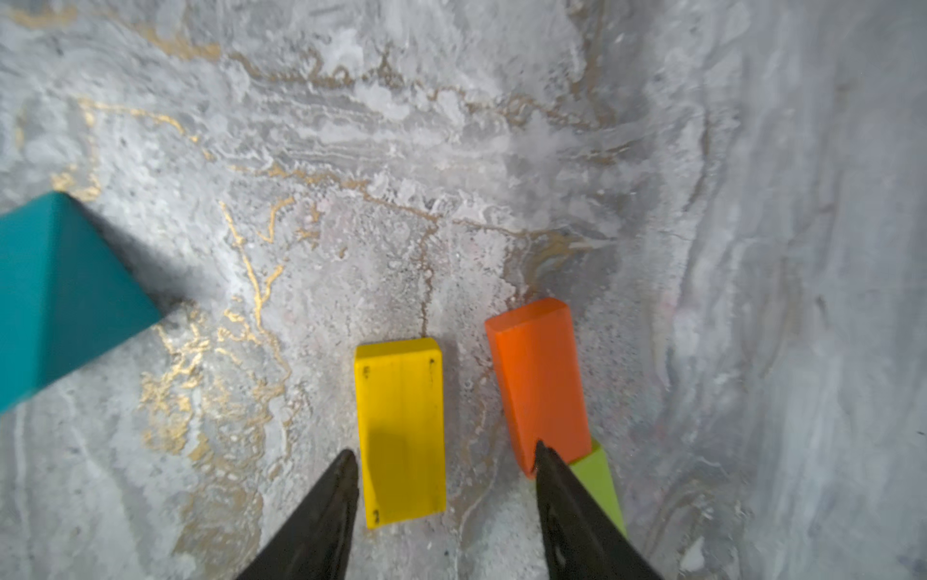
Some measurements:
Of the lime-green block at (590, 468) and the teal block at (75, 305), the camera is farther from the lime-green block.
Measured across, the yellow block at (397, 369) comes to 1.1 inches.
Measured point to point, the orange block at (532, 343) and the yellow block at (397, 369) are 1.9 inches apart.
